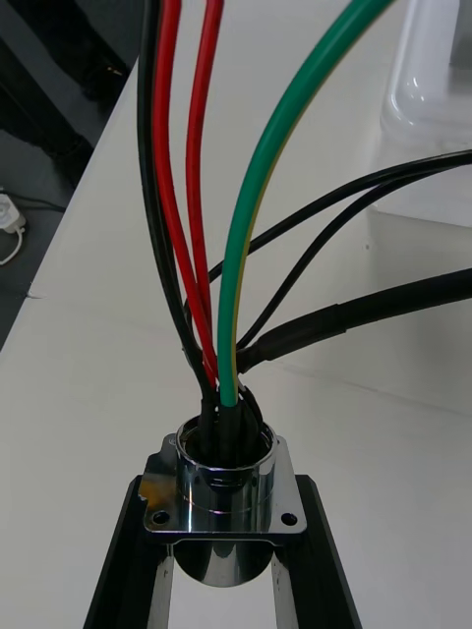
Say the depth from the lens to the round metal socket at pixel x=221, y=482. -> 0.088 m
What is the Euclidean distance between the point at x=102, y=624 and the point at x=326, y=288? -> 0.248 m
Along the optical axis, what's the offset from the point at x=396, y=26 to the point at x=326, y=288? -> -0.074 m
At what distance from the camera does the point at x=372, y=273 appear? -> 0.283 m
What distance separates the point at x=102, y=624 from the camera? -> 0.068 m
